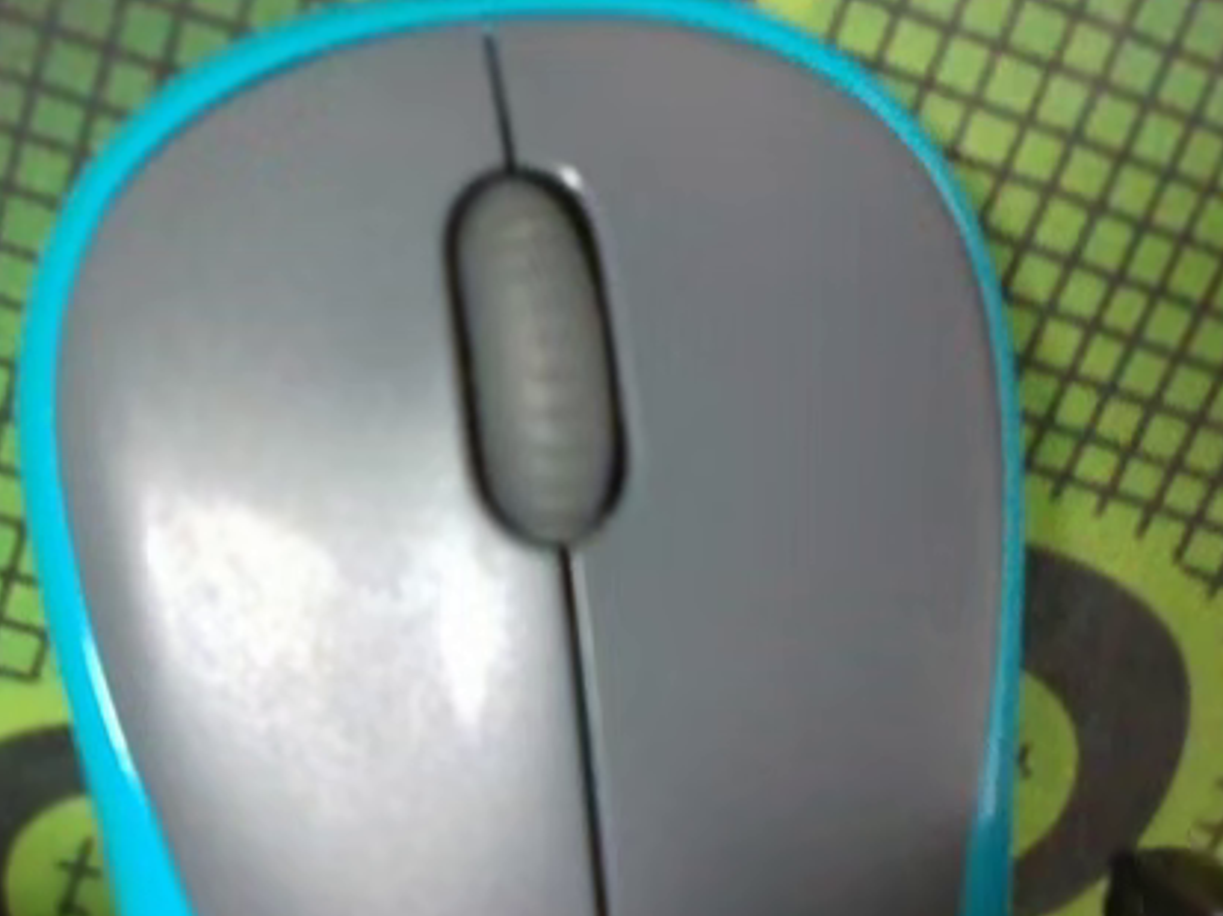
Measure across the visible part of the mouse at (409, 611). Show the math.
Real span ≈ 5.5 cm
Edge pixels: (45, 611), (1020, 611)
Span in the image = 1020 - 45 = 975 px
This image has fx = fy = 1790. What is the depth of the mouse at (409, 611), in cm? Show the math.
Depth = focal length × real span / span in the image = 1790 × 5.5 / 975 = 10.1 cm
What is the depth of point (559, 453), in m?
0.096
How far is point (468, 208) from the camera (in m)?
0.097
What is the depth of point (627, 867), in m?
0.098
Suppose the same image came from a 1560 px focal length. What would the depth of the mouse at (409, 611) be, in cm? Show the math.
Depth = focal length × real span / span in the image = 1560 × 5.5 / 975 = 8.8 cm
